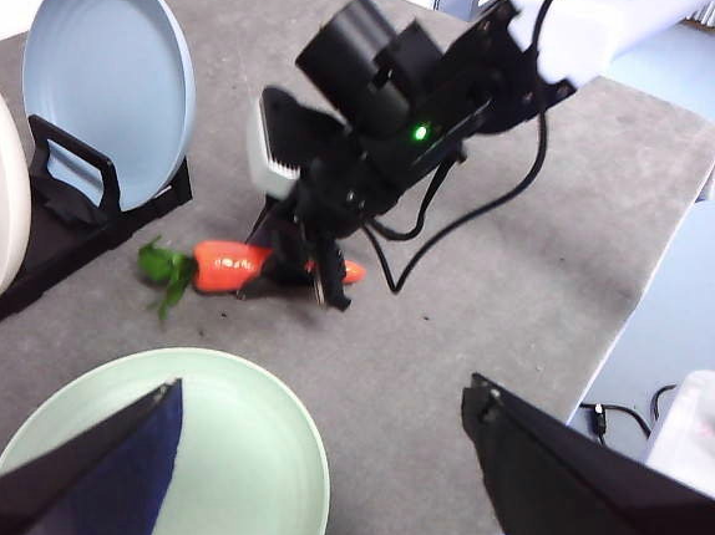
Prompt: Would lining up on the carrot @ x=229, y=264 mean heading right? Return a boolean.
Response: False

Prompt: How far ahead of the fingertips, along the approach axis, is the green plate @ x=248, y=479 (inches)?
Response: 7.3 inches.

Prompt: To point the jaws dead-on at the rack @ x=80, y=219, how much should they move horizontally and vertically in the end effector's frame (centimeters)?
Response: 21.4 centimeters left, 5.2 centimeters down.

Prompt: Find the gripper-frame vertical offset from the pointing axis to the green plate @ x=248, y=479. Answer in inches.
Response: 7.0 inches down.

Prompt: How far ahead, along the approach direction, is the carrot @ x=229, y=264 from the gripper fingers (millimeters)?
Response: 314 millimeters.

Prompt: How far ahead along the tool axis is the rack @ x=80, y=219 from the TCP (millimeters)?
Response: 368 millimeters.

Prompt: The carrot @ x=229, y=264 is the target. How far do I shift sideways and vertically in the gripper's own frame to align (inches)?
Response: 3.0 inches left, 2.9 inches down.

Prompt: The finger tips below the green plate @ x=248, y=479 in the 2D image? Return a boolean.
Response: False.

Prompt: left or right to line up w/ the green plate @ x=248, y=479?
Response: Left.

